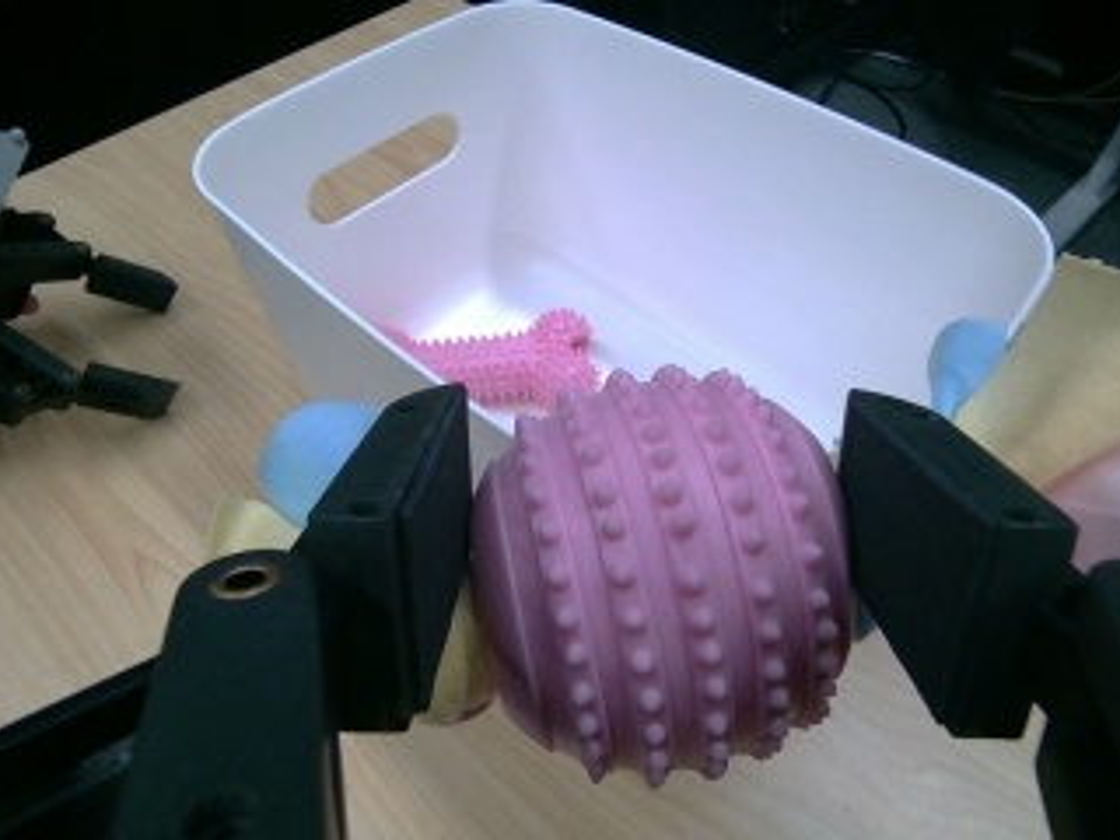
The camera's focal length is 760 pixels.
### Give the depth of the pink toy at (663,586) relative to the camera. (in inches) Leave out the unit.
3.4

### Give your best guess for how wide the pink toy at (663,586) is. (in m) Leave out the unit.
0.045

